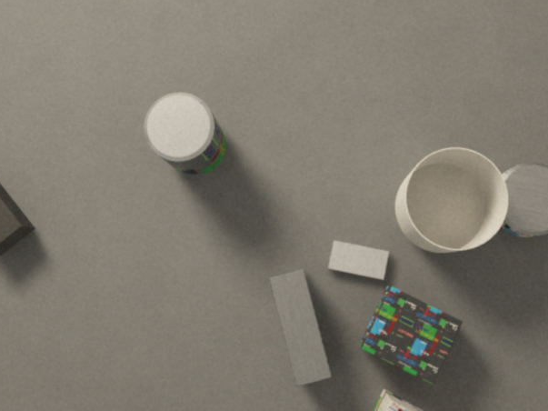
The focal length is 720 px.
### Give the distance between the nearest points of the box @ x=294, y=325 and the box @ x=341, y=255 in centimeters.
2.7

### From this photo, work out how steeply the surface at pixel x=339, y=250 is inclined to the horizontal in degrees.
0

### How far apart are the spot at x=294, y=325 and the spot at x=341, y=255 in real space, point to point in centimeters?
10.7

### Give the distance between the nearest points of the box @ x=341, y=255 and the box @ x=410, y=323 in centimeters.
0.8

